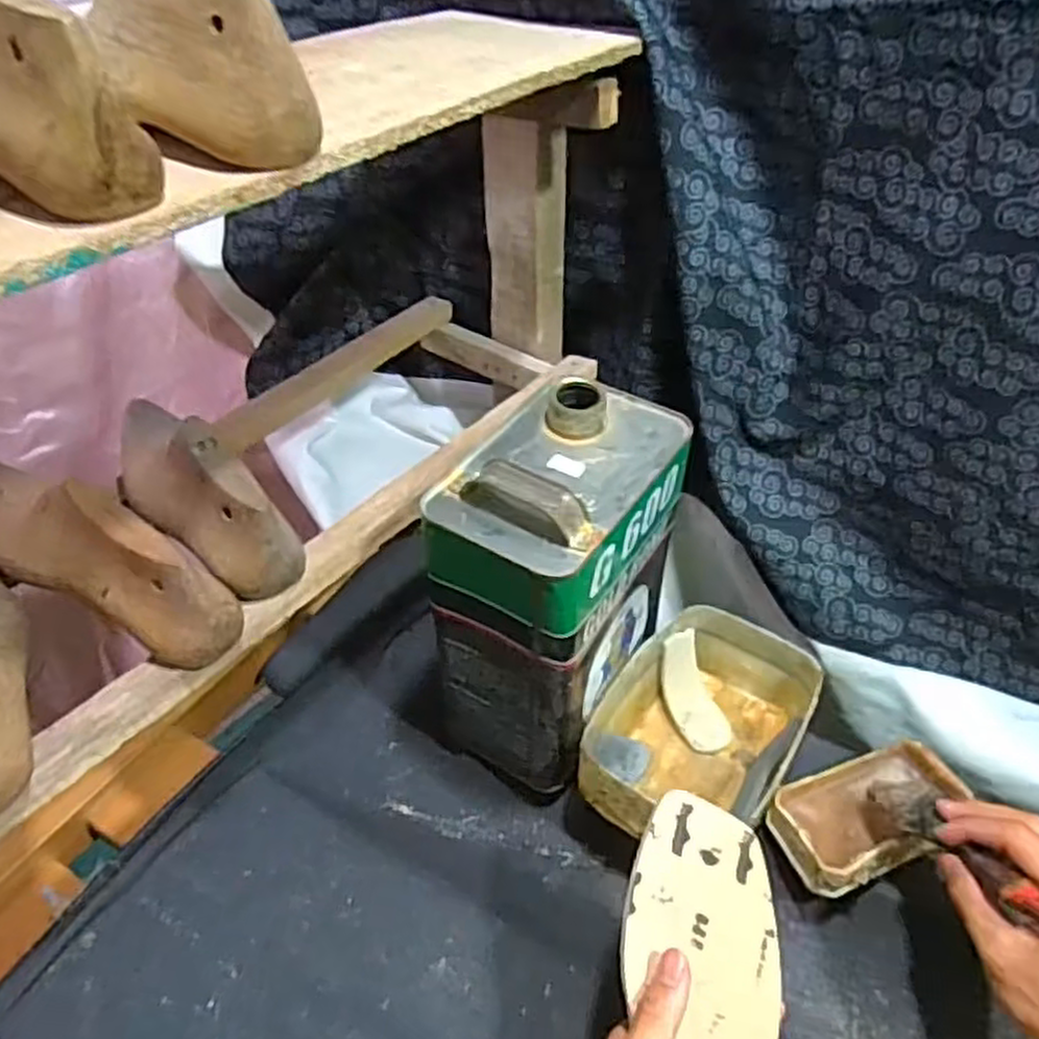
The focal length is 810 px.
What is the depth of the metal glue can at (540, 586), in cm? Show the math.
Opposite edges: (583, 379), (500, 774)
Real size ≈ 28.0 cm
Apparent size = √((583 − 500)² + (774 − 379)²) = 404 px
Distance = focal length × real size ÷ apparent size = 810 × 28.0 ÷ 404 = 56.1 cm
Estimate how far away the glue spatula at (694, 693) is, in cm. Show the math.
Opposite edges: (668, 636), (713, 754)
Real size ≈ 9.7 cm
Apparent size = √((713 − 668)² + (754 − 636)²) = 126 px
Distance = focal length × real size ÷ apparent size = 810 × 9.7 ÷ 126 = 62.4 cm
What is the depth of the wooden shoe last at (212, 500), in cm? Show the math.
Opposite edges: (125, 411), (296, 583)
Real size ≈ 15.6 cm
Apparent size = √((296 − 125)² + (583 − 411)²) = 243 px
Distance = focal length × real size ÷ apparent size = 810 × 15.6 ÷ 243 = 52.0 cm
